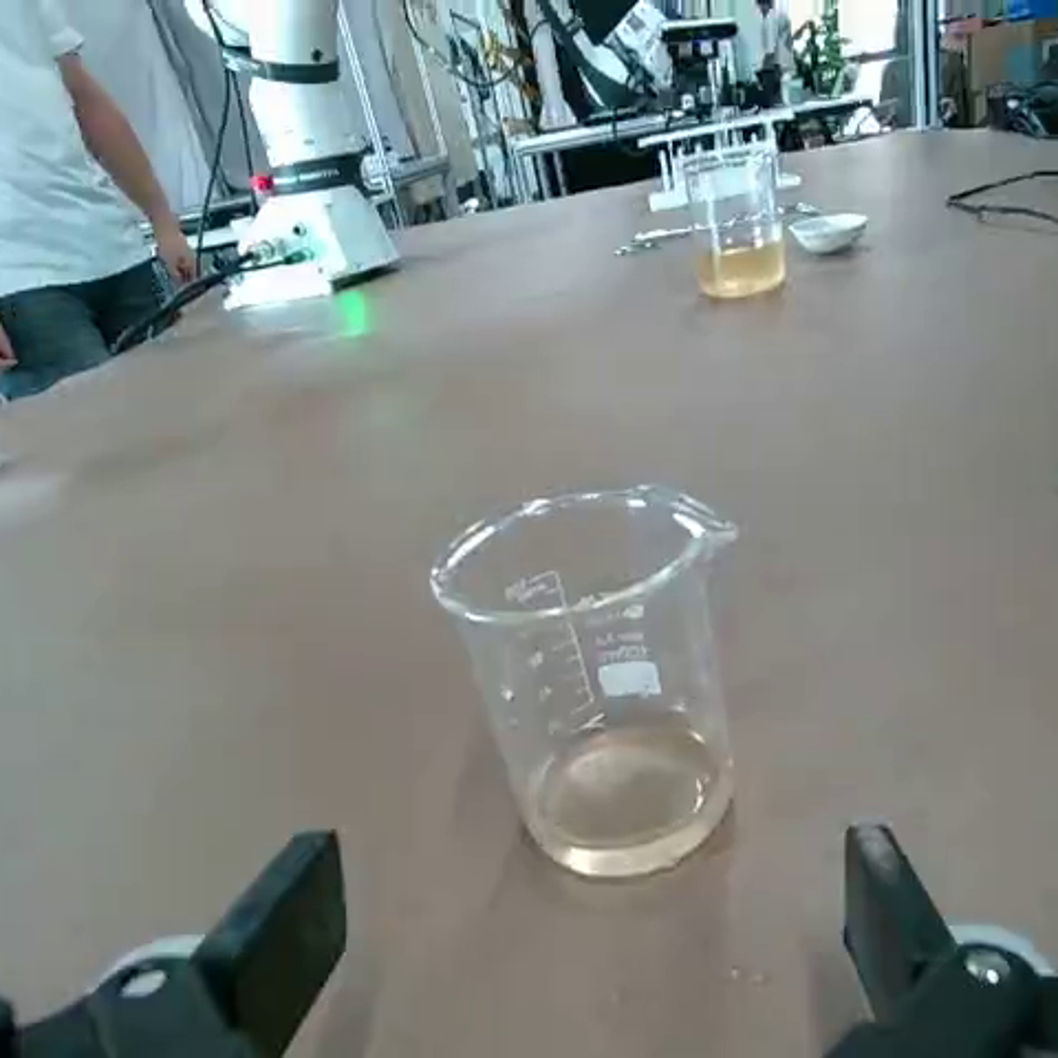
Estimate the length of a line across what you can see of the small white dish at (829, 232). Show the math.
Physical size ≈ 6.0 cm
Opposite edges: (796, 239), (866, 228)
Size in pixels = √((866 - 796)² + (239 - 228)²) = 71 px
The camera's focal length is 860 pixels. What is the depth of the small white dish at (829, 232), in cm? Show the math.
Depth = focal length · physical size / size in pixels = 860 · 6.0 / 71 = 72.7 cm
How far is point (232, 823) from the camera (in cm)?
22.9
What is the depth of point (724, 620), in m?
0.276
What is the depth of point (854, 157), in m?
1.424
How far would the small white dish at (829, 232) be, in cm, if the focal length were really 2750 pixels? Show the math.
Depth = focal length · physical size / size in pixels = 2750 · 6.0 / 71 = 232.4 cm
